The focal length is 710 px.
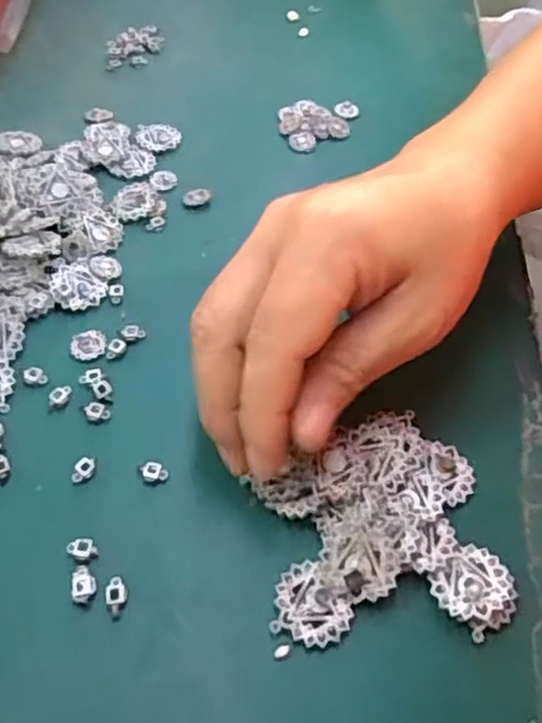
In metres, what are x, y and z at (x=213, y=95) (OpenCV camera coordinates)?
(-0.033, -0.155, 0.384)

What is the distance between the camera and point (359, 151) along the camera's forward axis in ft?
1.211

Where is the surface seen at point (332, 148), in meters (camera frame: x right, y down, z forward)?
(0.033, -0.117, 0.368)

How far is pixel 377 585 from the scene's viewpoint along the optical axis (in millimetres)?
232

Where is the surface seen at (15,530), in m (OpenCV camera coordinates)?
(-0.083, 0.051, 0.244)

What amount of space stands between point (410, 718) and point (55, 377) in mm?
161

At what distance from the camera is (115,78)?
1.277 feet

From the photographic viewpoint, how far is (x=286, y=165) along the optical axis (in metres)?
0.359

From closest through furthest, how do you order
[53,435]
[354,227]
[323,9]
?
[354,227]
[53,435]
[323,9]

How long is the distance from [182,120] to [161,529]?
0.222 meters

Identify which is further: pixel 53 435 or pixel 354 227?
pixel 53 435

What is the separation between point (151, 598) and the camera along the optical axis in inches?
9.29

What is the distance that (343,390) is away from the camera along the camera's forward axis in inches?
9.04

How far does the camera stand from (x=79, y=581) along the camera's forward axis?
0.766 feet

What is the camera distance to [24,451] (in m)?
0.258

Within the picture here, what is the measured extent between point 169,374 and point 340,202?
0.109 metres

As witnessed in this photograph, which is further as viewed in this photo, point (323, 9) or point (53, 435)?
point (323, 9)

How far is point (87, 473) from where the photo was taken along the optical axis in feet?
0.831

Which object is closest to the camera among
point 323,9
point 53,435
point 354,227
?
point 354,227

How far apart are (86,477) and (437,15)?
381mm

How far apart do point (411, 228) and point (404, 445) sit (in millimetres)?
79

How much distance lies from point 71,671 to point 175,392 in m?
0.098
